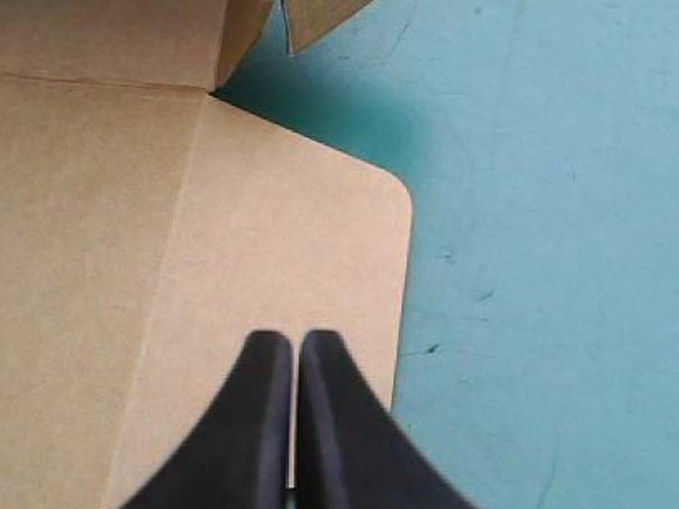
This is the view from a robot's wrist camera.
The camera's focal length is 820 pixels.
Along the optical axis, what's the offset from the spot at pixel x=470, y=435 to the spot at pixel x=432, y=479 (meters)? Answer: -0.242 metres
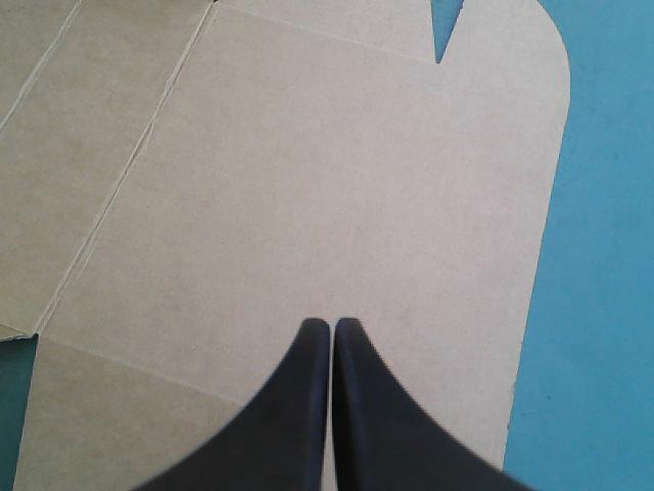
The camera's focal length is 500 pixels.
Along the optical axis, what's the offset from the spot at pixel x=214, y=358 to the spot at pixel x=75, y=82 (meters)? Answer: 0.065 metres
